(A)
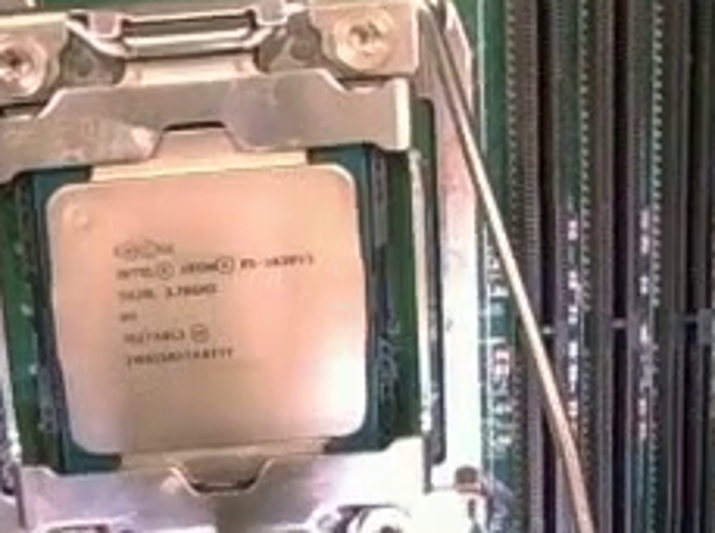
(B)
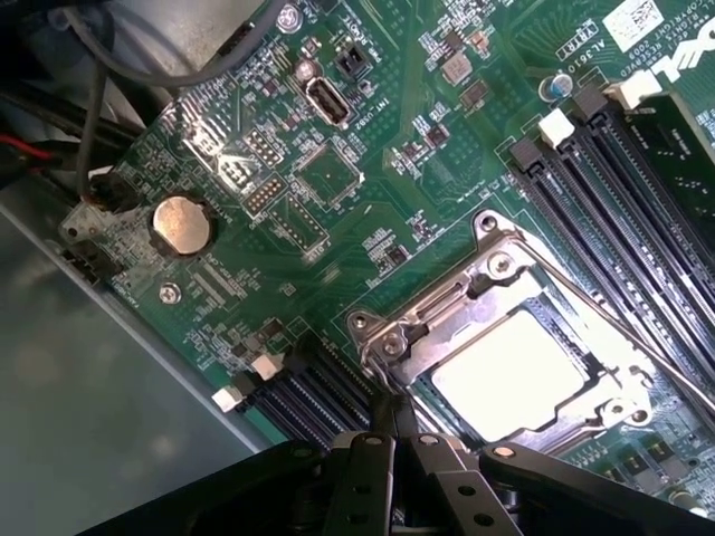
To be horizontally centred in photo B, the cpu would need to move left.
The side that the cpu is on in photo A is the left.
